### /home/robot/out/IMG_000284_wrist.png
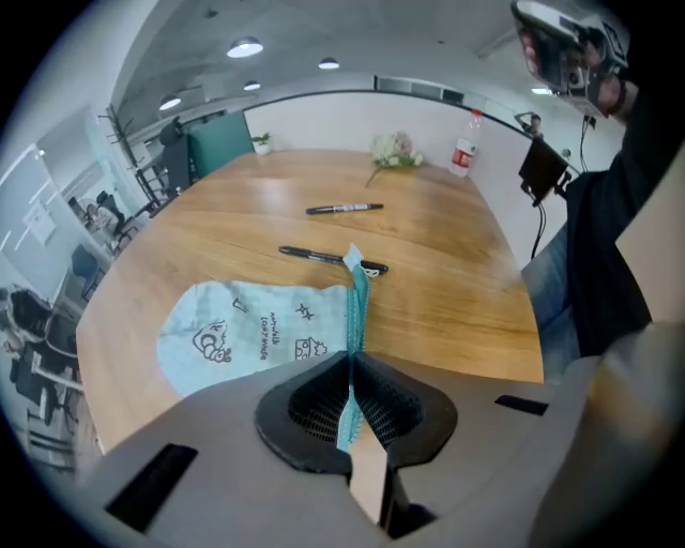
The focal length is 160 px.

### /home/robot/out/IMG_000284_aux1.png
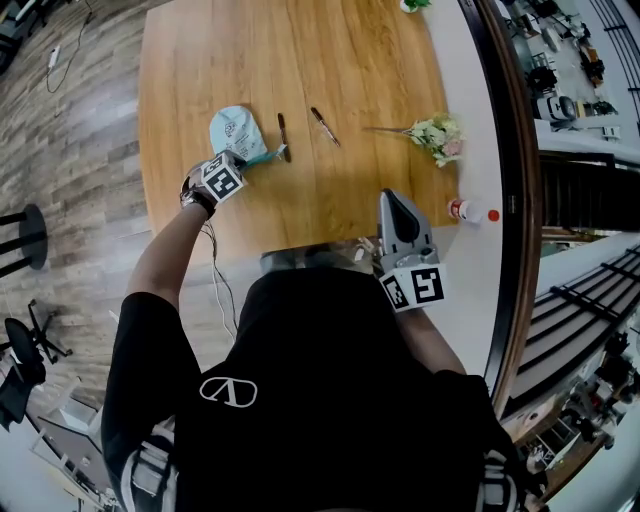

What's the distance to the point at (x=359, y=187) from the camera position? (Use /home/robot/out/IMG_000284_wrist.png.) 0.35 metres
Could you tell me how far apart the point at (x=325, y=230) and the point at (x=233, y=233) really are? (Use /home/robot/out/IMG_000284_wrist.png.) 0.17 metres
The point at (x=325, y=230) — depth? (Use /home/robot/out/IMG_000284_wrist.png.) 0.25 metres
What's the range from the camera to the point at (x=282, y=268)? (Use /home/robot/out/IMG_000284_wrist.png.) 0.21 metres
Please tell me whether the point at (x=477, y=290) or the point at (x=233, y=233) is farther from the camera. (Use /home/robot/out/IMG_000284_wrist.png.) the point at (x=233, y=233)
